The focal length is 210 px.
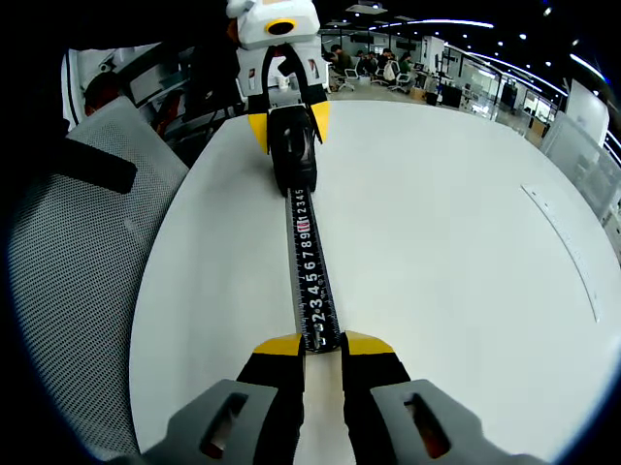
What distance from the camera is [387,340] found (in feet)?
0.395

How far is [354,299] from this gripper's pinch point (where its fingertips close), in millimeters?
32

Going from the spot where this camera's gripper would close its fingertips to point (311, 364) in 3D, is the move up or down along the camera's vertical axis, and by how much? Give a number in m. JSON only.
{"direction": "down", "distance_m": 0.019}

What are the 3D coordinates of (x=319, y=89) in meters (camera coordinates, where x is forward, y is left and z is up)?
(0.181, -0.001, 0.161)

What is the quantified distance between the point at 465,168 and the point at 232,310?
1.183 ft

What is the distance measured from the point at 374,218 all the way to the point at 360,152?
13.4cm

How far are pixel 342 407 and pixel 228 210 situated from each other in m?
0.212

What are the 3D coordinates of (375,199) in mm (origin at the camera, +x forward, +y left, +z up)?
(208, -59, 41)

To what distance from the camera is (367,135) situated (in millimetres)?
317

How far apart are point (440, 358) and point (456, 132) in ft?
1.598

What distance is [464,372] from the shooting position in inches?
3.73

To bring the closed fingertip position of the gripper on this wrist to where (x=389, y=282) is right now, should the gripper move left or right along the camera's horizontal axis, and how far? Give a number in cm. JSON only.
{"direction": "right", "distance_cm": 5.0}

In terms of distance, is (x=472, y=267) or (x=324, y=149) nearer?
(x=472, y=267)

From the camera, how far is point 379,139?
1.007 feet

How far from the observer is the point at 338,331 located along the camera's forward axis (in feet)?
0.386

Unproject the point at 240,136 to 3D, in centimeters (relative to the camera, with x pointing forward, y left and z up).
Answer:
(35.9, 15.8, 20.7)

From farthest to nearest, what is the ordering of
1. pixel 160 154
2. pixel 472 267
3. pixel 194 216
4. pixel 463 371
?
pixel 160 154 > pixel 194 216 > pixel 472 267 > pixel 463 371

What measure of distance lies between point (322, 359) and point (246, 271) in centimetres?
9.2

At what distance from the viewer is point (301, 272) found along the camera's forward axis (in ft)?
0.475

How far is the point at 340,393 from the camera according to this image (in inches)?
3.93

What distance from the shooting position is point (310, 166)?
7.67 inches

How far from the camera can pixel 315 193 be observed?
0.717ft

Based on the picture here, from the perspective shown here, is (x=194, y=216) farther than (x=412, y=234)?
Yes

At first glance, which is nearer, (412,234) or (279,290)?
(279,290)

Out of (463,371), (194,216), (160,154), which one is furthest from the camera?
(160,154)

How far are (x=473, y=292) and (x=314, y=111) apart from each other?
23.3cm

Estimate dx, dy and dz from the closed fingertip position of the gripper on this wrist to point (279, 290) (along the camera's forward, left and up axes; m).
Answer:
(0.024, 0.033, 0.023)
